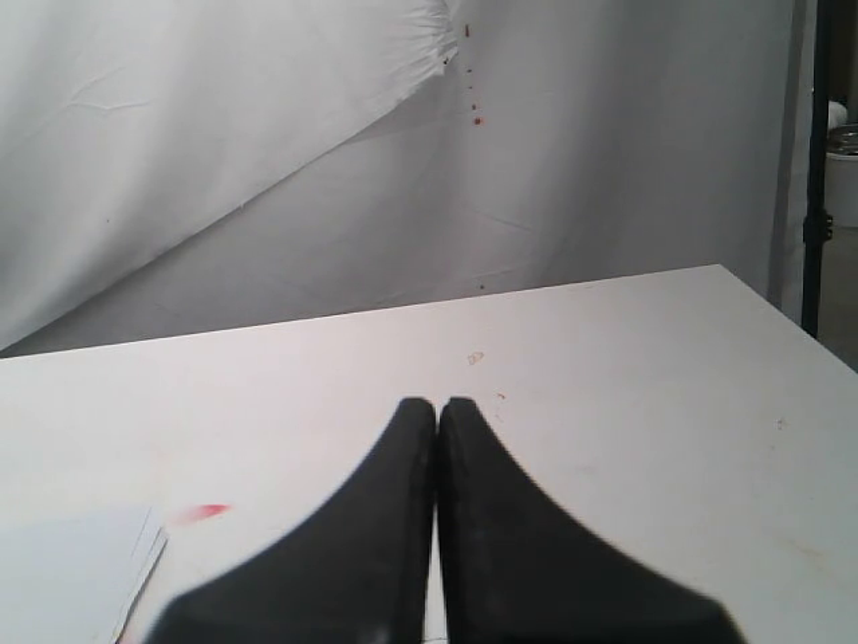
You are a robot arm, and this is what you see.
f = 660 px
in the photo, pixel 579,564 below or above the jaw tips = below
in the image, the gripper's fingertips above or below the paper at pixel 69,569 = above
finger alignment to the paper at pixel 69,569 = 8.5 in to the left; 8.8 in down
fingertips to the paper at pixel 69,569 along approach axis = 8.7 in
